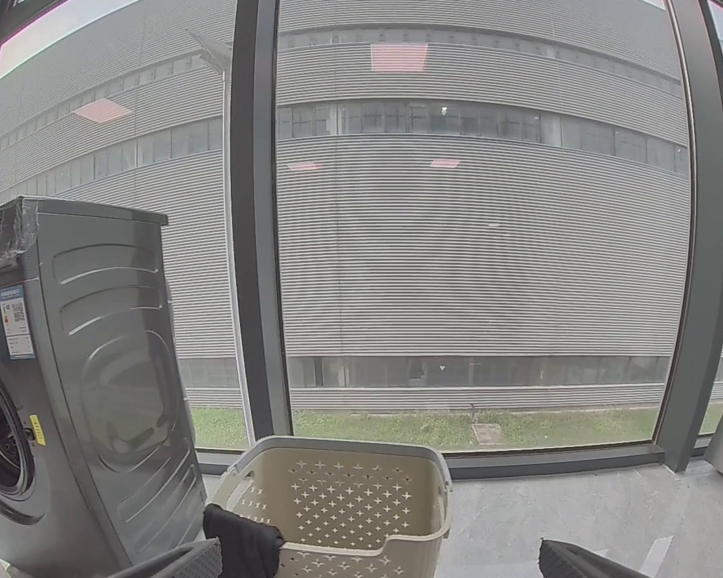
**Question:** Would you say pixel <132, 305> or pixel <493, 374> is farther from the camera?
**Answer:** pixel <493, 374>

**Question:** At what distance from the camera does pixel <92, 336> appear? In metres, please. Digits only.
**Answer:** 0.507

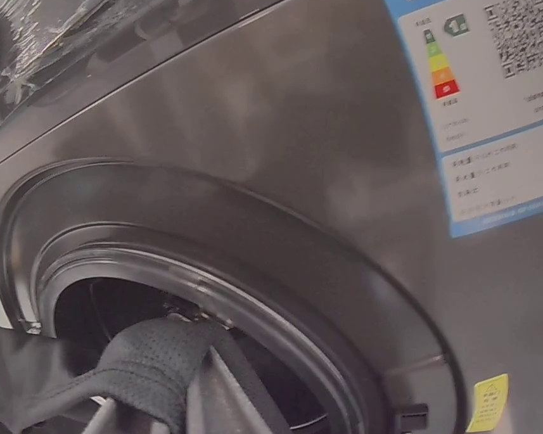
**Question:** Would you say pixel <448, 16> or pixel <108, 56> is farther from the camera?
**Answer:** pixel <108, 56>

**Question:** At what distance from the camera does pixel <191, 169> appear? In metres, please. Digits only.
**Answer:** 0.159

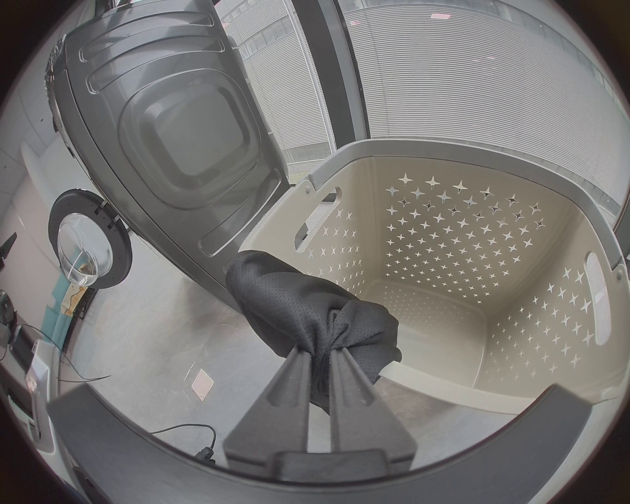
**Question:** Would you say pixel <228, 374> or pixel <405, 193> is farther from the camera?
**Answer:** pixel <228, 374>

**Question:** At what distance from the camera does pixel <436, 260> appear? In metres, please. Digits only.
**Answer:** 0.304

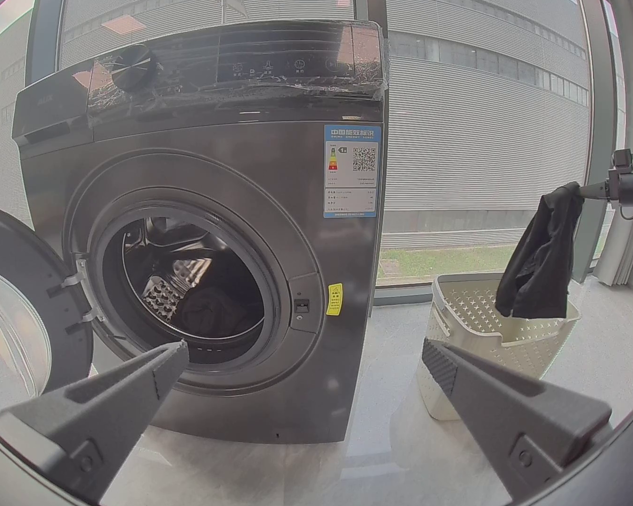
**Question:** Would you say pixel <240, 222> or pixel <397, 345> is farther from the camera?
**Answer:** pixel <397, 345>

**Question:** At what distance from the camera does pixel <376, 342> appear? In metres, please. Digits only.
**Answer:** 0.914

